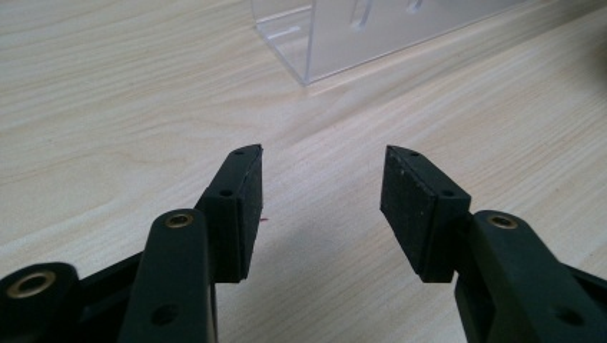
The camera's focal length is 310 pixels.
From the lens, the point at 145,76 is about 6.9 inches away.
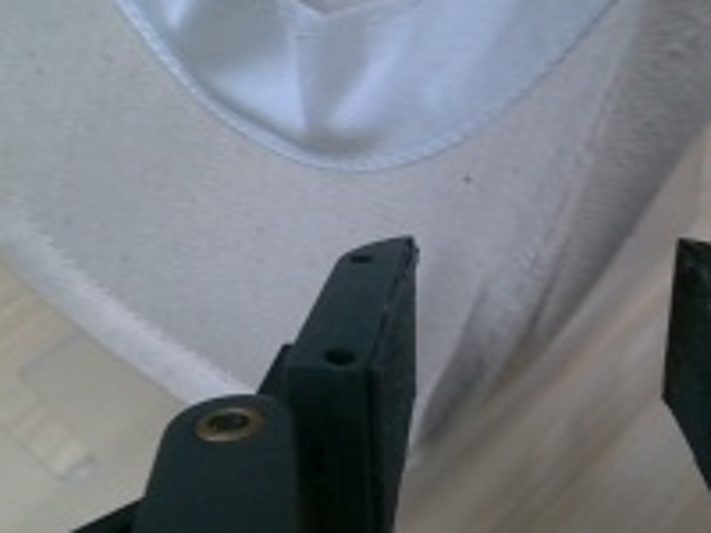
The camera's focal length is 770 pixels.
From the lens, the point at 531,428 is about 8.8 inches away.
